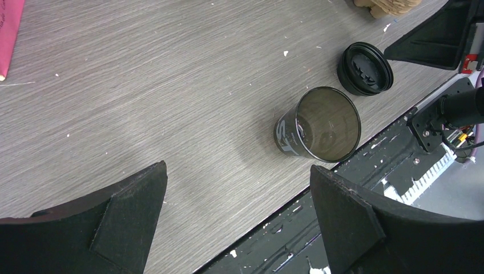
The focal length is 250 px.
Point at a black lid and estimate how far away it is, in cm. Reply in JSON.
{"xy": [365, 73], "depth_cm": 40.6}
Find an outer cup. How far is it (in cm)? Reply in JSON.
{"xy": [318, 128], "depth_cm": 35.3}
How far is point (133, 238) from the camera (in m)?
0.103
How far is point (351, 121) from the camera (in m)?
0.298
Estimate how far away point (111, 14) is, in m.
0.314
